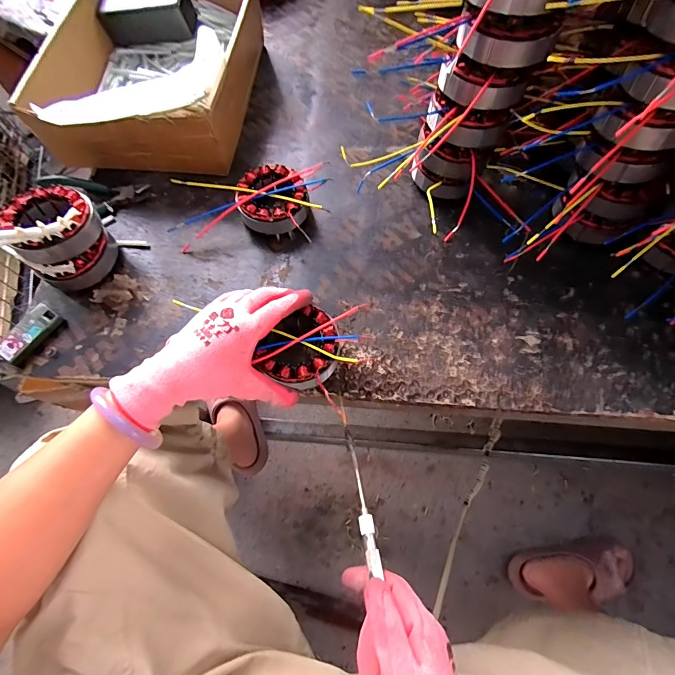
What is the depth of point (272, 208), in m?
0.439
